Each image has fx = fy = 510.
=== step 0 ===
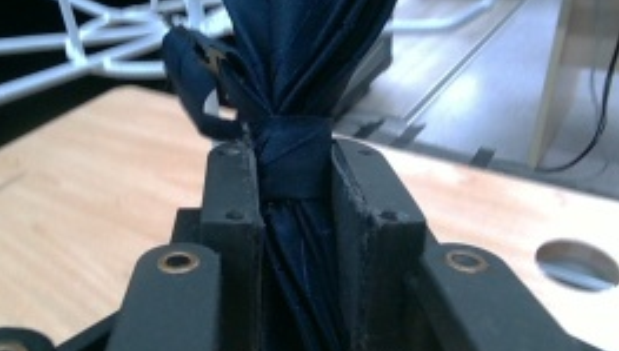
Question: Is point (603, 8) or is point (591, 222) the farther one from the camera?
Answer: point (603, 8)

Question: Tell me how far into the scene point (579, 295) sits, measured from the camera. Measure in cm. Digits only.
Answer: 33.9

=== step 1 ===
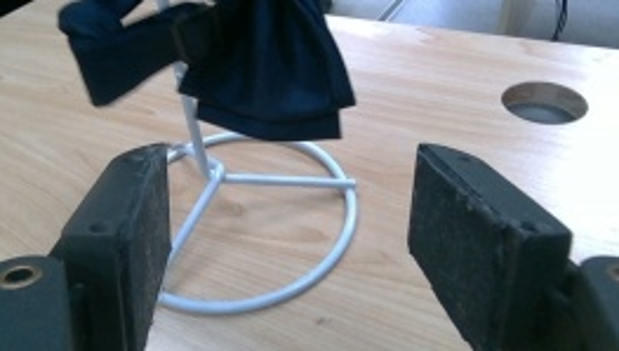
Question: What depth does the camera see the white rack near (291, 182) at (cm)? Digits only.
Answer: 27.8

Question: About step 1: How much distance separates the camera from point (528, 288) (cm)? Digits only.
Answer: 7.7

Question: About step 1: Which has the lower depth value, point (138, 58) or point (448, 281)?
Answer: point (448, 281)

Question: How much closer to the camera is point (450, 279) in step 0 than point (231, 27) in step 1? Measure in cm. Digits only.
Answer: 6.5

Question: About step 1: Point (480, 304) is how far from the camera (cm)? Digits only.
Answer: 8.2

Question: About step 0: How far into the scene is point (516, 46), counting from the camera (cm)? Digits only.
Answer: 233.0

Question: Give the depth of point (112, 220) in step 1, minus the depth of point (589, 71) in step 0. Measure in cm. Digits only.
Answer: -130.3

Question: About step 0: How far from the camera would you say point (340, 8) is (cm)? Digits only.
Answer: 9.8

